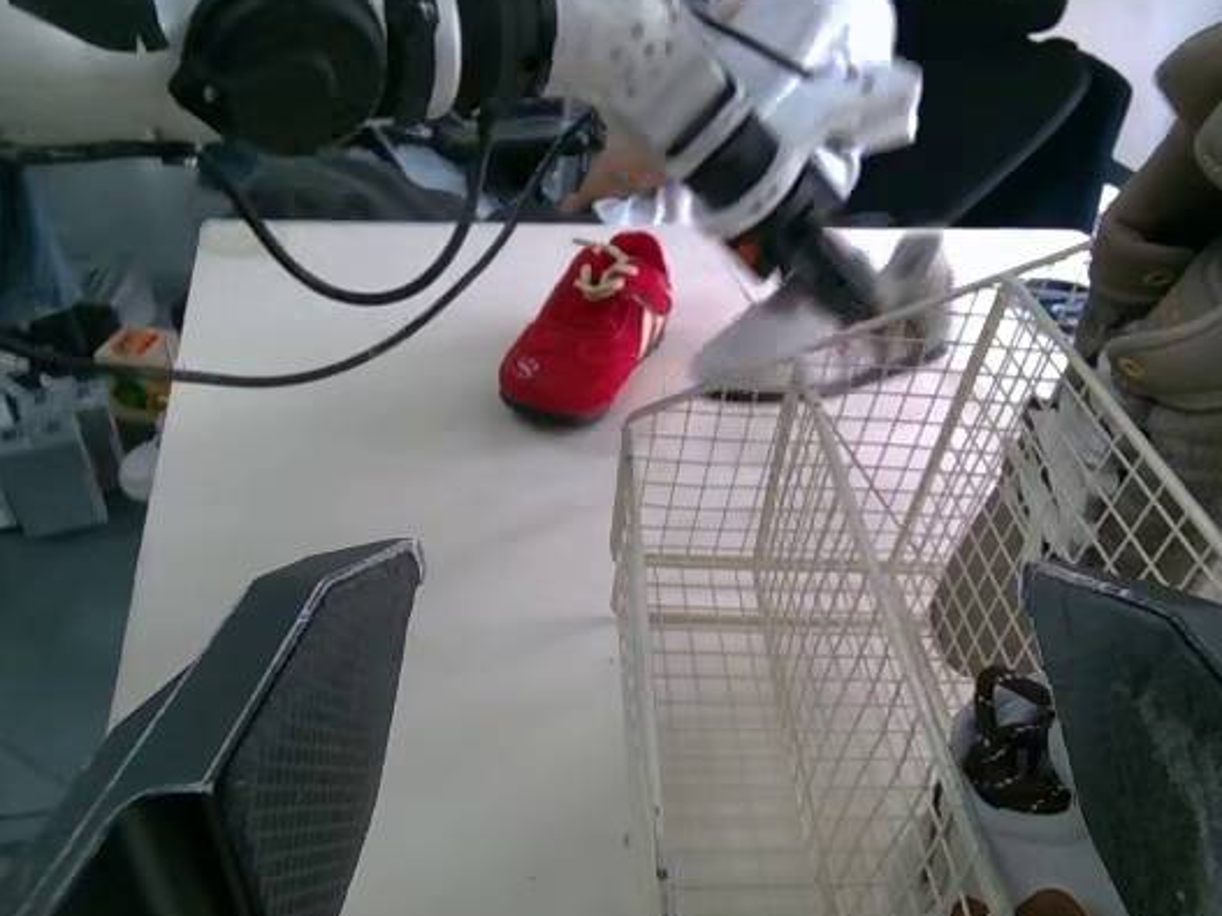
How wide is the red shoe, for grasping purposes?
A) 37 centimetres
B) 6 centimetres
C) 21 centimetres
D) 12 centimetres
Answer: B)
How far off is the red shoe from whoever took this picture?
A) 50 centimetres
B) 109 centimetres
Answer: A)
